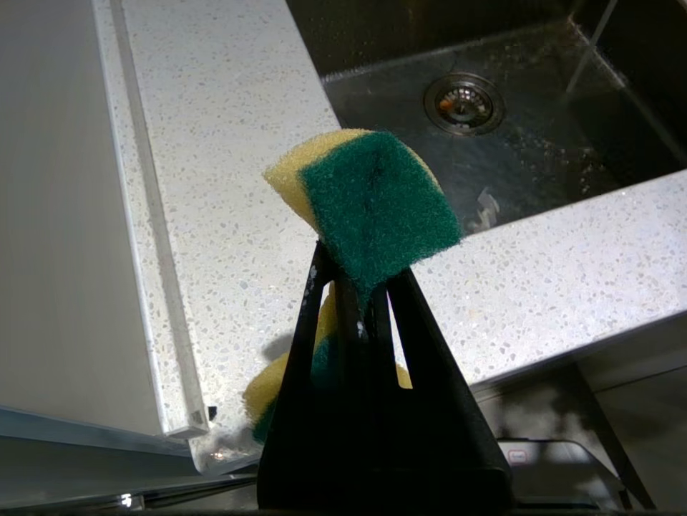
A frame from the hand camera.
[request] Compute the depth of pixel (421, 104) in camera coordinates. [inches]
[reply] Approx. 23 inches.
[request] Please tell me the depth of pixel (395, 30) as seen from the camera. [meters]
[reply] Approx. 0.59 meters.
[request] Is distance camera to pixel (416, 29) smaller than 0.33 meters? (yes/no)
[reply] No.
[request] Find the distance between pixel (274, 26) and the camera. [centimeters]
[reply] Approx. 35 centimeters.
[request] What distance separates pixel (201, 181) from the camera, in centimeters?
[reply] Approx. 29 centimeters.
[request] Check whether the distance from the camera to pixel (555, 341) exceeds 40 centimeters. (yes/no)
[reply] No.
